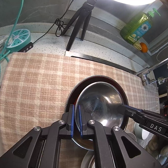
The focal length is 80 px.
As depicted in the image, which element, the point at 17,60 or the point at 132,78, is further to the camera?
the point at 132,78

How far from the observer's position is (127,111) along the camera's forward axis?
133 mm

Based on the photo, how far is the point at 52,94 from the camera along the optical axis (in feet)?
0.567

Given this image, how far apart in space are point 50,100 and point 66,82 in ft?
0.191

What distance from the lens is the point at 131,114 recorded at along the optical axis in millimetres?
122

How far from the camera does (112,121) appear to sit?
15.6 cm

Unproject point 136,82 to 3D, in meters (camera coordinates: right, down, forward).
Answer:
(0.265, -0.006, 0.333)

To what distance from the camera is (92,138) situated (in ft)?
0.218

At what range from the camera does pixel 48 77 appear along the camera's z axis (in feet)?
0.596

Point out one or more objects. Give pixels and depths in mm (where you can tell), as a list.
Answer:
- faucet (155, 67)
- wider steel plate (97, 76): 149 mm
- checked cloth (36, 82): 165 mm
- shiny steel bowl (101, 103): 170 mm
- black tripod (78, 28): 203 mm
- teal power strip (18, 39): 178 mm

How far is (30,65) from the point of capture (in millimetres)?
171

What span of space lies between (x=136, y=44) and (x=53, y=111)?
51.3 cm

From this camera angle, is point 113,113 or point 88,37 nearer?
point 113,113

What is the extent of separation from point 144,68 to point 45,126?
744 millimetres

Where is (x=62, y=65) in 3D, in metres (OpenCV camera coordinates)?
(-0.059, -0.050, 0.208)

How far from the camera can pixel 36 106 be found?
14.8cm

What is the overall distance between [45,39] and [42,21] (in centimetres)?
8.9
